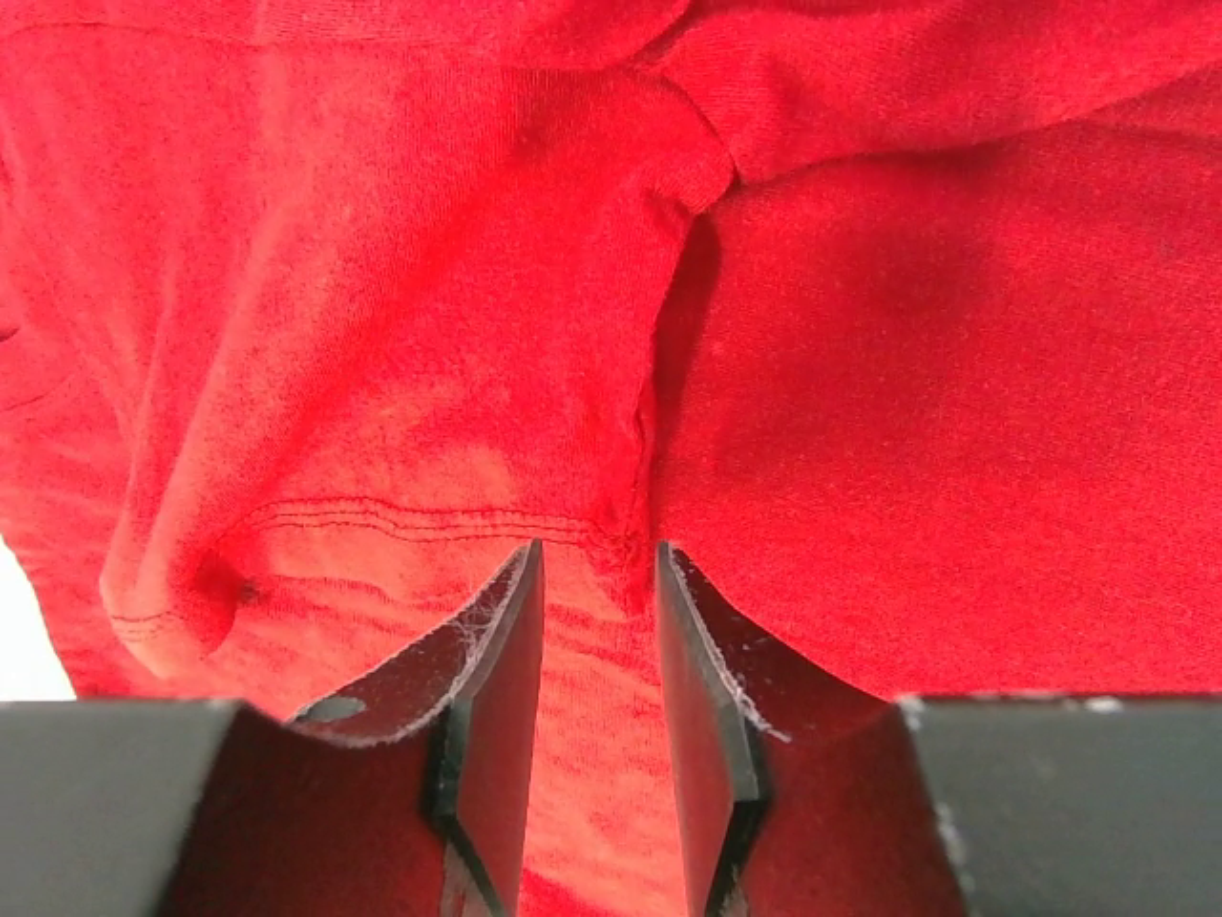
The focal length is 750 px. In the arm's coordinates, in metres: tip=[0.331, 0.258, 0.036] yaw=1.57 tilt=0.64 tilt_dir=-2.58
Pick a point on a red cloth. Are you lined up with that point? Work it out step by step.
Red cloth: at (821, 295)
Spot straight below the gripper: (627, 530)
Error right in the image ≈ 0.037 m
Error up in the image ≈ 0.052 m
Image right, in the arm's axes = (cos(yaw), sin(yaw)) = (cos(1.57), sin(1.57)) = (0.001, 1.000)
Image up, in the arm's axes = (-sin(yaw), cos(yaw)) = (-1.000, 0.001)
Move = error right * image right + error up * image up = 0.037 * (0.001, 1.000) + 0.052 * (-1.000, 0.001) = (-0.052, 0.037) m
Goal = tip + move = (0.331, 0.258) + (-0.052, 0.037) = (0.279, 0.295) m
Length of the move = sqrt((-0.052)^2 + 0.037^2) = 0.064 m
Lined up (within 0.02 m)? 0.064 >= 0.02, so no
